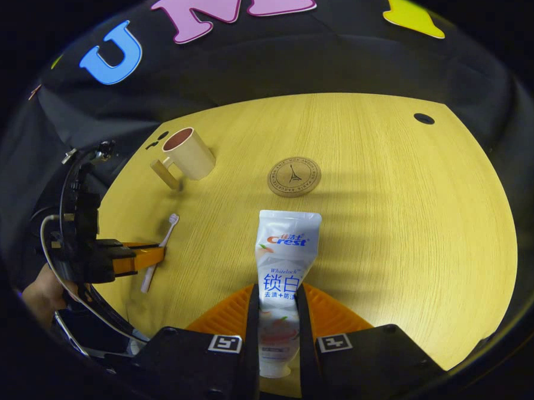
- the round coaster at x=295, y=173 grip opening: 4 inches
